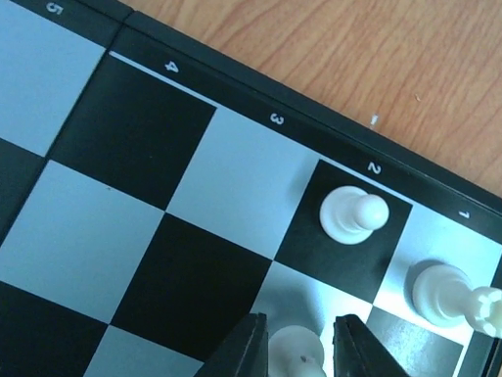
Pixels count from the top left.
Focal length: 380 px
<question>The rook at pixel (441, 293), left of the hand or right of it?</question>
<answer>right</answer>
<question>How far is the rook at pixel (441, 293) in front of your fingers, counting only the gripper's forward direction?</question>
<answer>1.2 centimetres</answer>
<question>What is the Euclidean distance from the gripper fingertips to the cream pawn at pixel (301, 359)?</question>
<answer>0.6 centimetres</answer>
